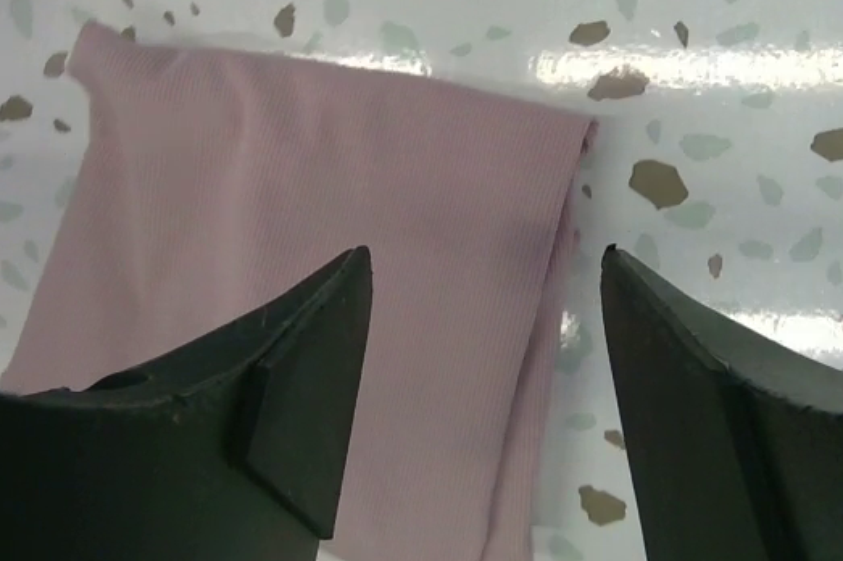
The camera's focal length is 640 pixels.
What's the camera's distance to the pink cloth seen at [236, 170]? A rough figure will do. 236mm.
Lateral offset direction of the pink cloth seen at [236, 170] relative to the TCP: left or right? Left.
